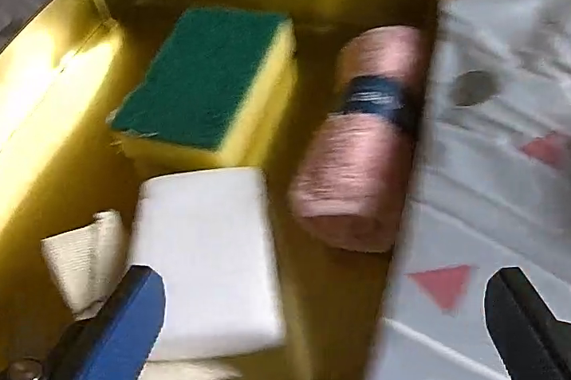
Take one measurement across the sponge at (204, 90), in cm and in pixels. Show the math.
Actual size ~ 9.4 cm
Opposite edges: (131, 92), (292, 88)
Size in the image = sqrt((292 - 131)**2 + (92 - 88)**2) = 161 px
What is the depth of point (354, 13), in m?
0.311
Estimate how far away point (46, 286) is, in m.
0.222
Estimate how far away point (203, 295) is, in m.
0.170
